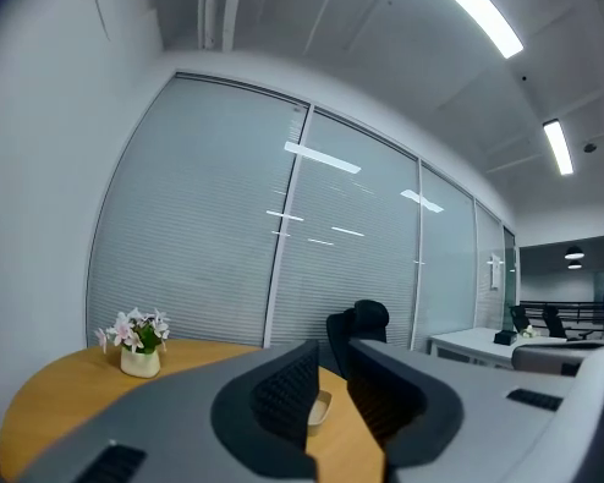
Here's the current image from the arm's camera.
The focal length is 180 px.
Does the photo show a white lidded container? no
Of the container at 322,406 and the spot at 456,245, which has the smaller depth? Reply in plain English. The container at 322,406 is in front.
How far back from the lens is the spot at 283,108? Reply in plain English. 1.16 m or so.
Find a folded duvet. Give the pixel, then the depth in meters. I don't see the folded duvet anywhere in the frame.
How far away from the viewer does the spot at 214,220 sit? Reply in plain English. 0.96 m, roughly.
